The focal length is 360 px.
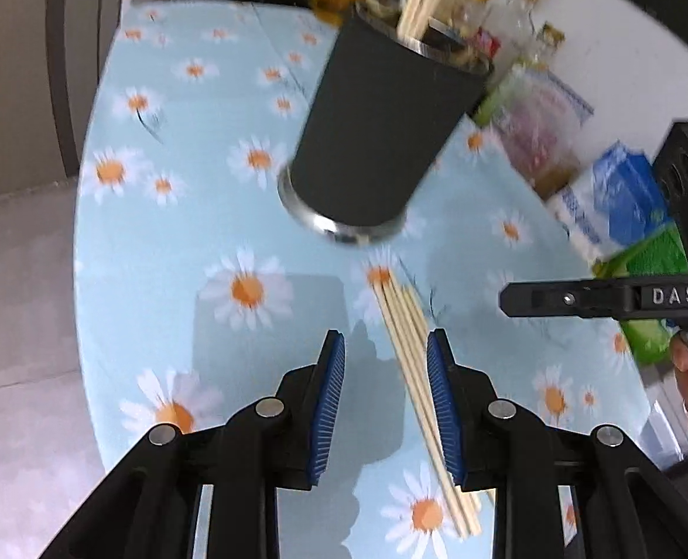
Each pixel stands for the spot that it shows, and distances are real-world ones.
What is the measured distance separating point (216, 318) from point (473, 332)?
0.19 metres

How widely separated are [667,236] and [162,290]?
18.72 inches

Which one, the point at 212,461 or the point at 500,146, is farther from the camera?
the point at 500,146

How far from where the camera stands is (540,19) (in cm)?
35.8

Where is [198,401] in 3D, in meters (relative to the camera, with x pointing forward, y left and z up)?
(0.188, 0.084, -0.070)

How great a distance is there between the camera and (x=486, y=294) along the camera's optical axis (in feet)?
1.00

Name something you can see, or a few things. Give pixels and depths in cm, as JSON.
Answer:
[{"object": "black holder", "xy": [375, 117], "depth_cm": 20.3}]

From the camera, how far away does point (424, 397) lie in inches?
9.10

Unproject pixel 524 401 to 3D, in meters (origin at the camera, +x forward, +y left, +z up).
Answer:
(0.252, -0.141, -0.101)

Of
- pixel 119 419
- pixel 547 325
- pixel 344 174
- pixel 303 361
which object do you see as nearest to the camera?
pixel 119 419

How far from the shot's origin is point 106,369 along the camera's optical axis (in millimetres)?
176

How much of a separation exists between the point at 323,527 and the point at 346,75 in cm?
26.3

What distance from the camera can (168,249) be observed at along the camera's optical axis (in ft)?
0.76

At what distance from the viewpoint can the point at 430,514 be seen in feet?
0.61

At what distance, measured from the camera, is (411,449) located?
0.688 ft

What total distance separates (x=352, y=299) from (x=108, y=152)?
0.25 metres

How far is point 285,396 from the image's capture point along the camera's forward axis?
9.1cm

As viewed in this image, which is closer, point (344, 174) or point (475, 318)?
point (344, 174)
